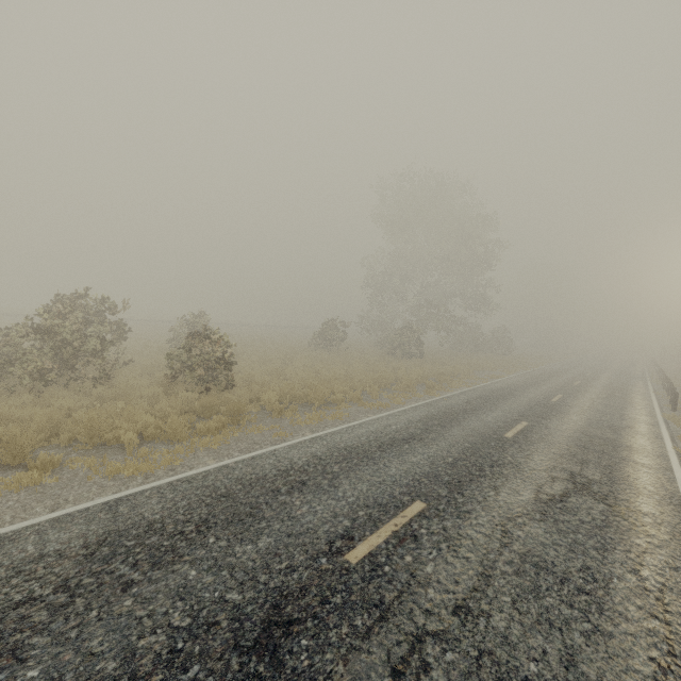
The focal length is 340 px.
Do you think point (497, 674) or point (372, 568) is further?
point (372, 568)

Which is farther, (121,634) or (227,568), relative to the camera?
(227,568)

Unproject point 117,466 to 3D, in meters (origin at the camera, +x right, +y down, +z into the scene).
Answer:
(-4.22, 2.39, 6.45)

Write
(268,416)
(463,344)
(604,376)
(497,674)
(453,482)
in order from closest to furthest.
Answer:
(497,674), (453,482), (268,416), (604,376), (463,344)

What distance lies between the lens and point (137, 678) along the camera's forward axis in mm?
2770

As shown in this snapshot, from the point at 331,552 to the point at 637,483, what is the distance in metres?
7.37

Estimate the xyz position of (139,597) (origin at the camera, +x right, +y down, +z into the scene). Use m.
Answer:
(-2.08, 2.67, 3.53)

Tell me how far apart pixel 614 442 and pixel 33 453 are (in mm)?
14964

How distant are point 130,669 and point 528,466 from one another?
25.6ft

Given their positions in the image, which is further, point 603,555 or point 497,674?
point 603,555

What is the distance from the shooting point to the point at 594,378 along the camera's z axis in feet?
81.6

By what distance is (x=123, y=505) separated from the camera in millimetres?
5199

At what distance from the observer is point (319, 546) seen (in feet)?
14.8

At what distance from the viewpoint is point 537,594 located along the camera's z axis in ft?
13.3

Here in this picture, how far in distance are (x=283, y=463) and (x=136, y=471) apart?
273 centimetres

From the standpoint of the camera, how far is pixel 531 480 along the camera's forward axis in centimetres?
707

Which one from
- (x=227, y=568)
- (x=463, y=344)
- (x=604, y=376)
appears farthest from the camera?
(x=463, y=344)

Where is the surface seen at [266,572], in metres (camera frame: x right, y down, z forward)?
(-0.87, 2.72, 3.99)

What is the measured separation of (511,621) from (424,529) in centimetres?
156

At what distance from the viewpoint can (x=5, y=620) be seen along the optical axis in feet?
10.5

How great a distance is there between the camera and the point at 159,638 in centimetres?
311

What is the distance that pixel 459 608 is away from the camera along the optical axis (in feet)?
12.3
